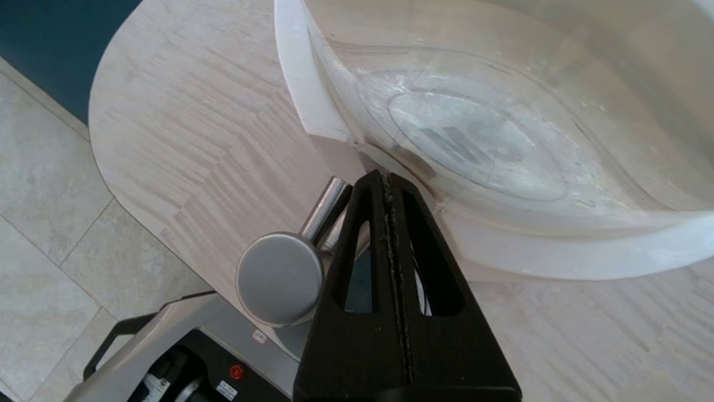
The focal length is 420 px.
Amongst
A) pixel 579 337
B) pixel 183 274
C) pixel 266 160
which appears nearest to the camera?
pixel 579 337

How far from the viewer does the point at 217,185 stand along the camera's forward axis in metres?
0.395

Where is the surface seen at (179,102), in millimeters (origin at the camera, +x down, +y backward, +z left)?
(-100, -419, 181)

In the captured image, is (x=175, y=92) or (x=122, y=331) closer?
(x=175, y=92)

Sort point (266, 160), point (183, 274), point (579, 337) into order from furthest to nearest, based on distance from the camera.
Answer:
point (183, 274) → point (266, 160) → point (579, 337)

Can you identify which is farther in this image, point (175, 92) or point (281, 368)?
point (281, 368)

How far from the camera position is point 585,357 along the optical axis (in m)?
0.328

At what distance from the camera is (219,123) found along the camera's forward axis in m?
0.408

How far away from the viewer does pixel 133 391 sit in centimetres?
87.8

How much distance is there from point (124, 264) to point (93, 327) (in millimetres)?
199

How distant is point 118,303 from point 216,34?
3.350 feet

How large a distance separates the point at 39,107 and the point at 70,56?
0.708 meters

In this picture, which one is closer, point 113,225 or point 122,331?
point 122,331

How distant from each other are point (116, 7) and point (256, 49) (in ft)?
1.932

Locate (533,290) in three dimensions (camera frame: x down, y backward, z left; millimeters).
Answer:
(73, -343, -143)

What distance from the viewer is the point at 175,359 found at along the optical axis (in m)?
0.886

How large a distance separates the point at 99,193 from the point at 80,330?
1.317ft

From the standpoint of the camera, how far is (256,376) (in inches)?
33.49

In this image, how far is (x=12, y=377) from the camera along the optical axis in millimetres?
1159

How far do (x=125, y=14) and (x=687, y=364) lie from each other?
38.87 inches

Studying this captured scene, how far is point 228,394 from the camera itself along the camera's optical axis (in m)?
0.851

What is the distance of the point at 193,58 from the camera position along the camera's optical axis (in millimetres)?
427

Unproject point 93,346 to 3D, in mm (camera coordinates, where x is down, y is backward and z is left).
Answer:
(413, -1148, 750)
